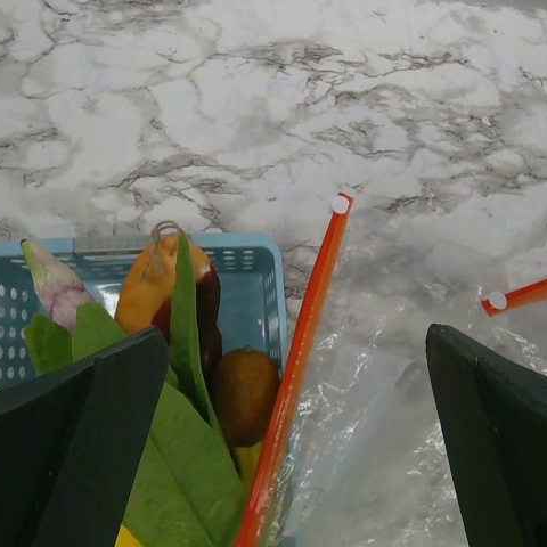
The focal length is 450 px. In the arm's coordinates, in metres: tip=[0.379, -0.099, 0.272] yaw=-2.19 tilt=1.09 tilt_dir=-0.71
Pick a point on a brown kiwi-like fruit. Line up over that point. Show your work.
Brown kiwi-like fruit: pixel (245, 393)
Going straight down, the gripper lands at: (264, 355)
Error right in the image ~ -0.013 m
Error up in the image ~ -0.025 m
Image right, in the arm's axes = (cos(yaw), sin(yaw)) = (cos(-2.19), sin(-2.19)) = (-0.580, -0.814)
Image up, in the arm's axes = (-sin(yaw), cos(yaw)) = (0.814, -0.580)
Move = error right * image right + error up * image up = -0.013 * (-0.580, -0.814) + (-0.025) * (0.814, -0.580) = (-0.013, 0.025) m
Target = tip + move = (0.379, -0.099) + (-0.013, 0.025) = (0.366, -0.074) m
Length of the move = sqrt((-0.013)**2 + 0.025**2) = 0.028 m
Already lined up (within 0.02 m)? 0.028 >= 0.02, so no
